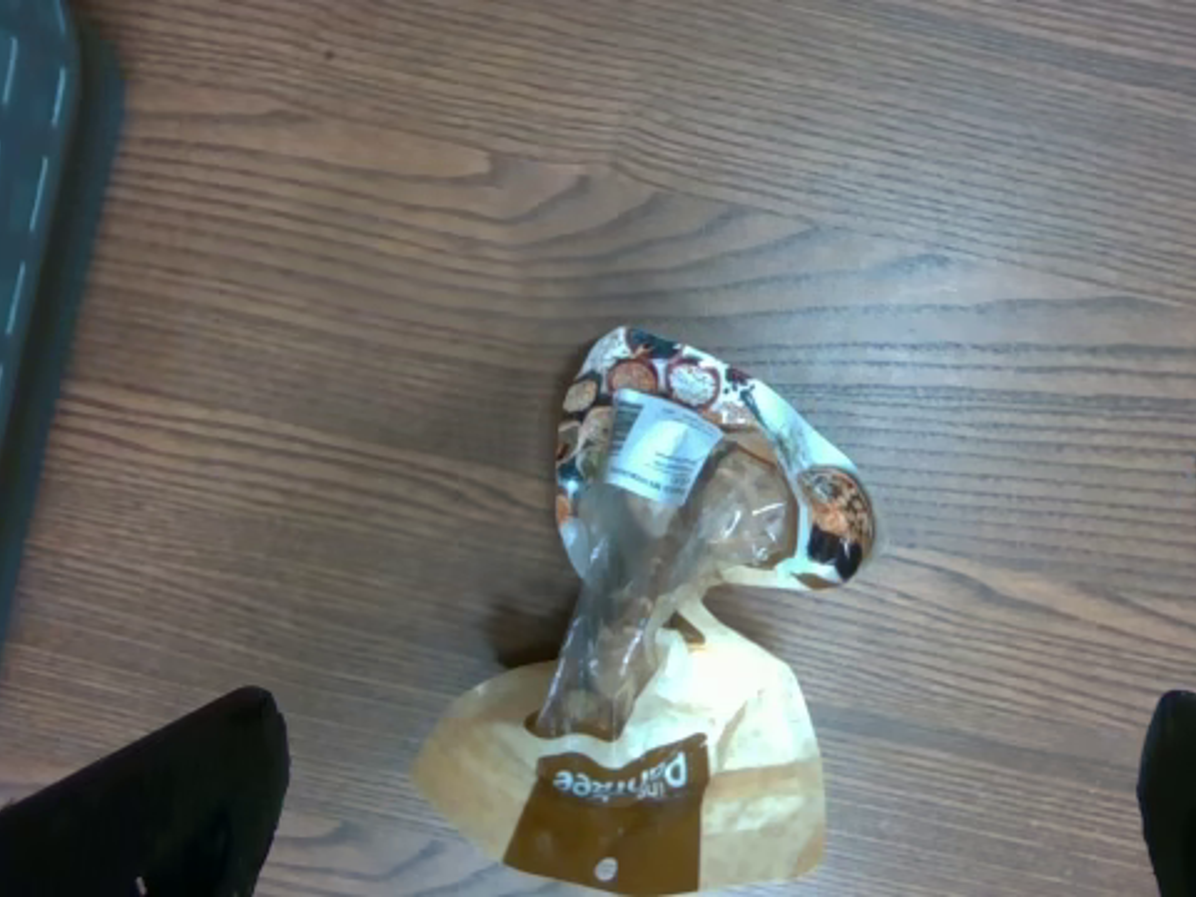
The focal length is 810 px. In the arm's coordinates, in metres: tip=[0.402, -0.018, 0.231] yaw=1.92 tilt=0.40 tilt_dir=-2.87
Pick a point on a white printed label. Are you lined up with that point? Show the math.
White printed label: at (661, 444)
Spot straight below the gripper: (681, 516)
Offset right in the image ≈ -0.007 m
Offset up in the image ≈ 0.024 m
Image right, in the arm's axes = (cos(yaw), sin(yaw)) = (cos(1.92), sin(1.92)) = (-0.342, 0.940)
Image up, in the arm's axes = (-sin(yaw), cos(yaw)) = (-0.940, -0.342)
Move = offset right × image right + offset up × image up = -0.007 × (-0.342, 0.940) + 0.024 × (-0.940, -0.342) = (-0.020, -0.015) m
Goal = tip + move = (0.402, -0.018) + (-0.020, -0.015) = (0.382, -0.033) m
Distance to move = √((-0.020)² + (-0.015)²) = 0.025 m
Lined up (within 0.02 m)? 0.025 ≥ 0.02, so no
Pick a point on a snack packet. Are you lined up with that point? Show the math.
Snack packet: at (616, 763)
Spot straight below the gripper: (681, 516)
Offset right in the image ≈ -0.022 m
Offset up in the image ≈ -0.090 m
Image right, in the arm's axes = (cos(yaw), sin(yaw)) = (cos(1.92), sin(1.92)) = (-0.342, 0.940)
Image up, in the arm's axes = (-sin(yaw), cos(yaw)) = (-0.940, -0.342)
Move = offset right × image right + offset up × image up = -0.022 × (-0.342, 0.940) + (-0.090) × (-0.940, -0.342) = (0.092, 0.010) m
Goal = tip + move = (0.402, -0.018) + (0.092, 0.010) = (0.494, -0.008) m
Distance to move = √(0.092² + 0.010²) = 0.093 m
Lined up (within 0.02 m)? 0.093 ≥ 0.02, so no
